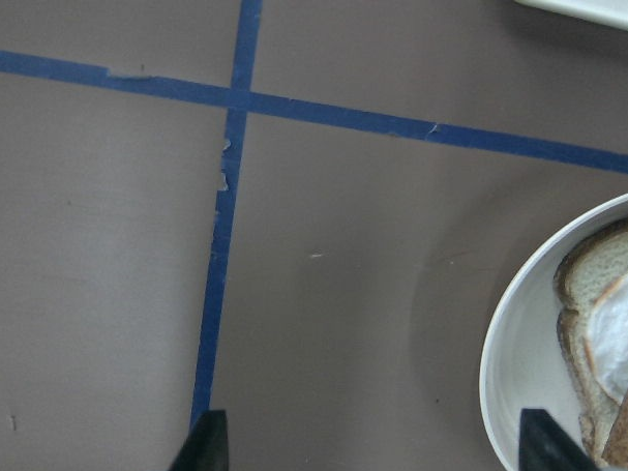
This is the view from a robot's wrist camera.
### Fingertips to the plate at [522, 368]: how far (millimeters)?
149 millimeters

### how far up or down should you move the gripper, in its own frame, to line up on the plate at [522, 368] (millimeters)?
22 millimeters down

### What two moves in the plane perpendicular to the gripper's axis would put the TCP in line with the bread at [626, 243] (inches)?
5.5 inches to the right; 2.0 inches up

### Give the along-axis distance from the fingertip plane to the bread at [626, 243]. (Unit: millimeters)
92 millimeters

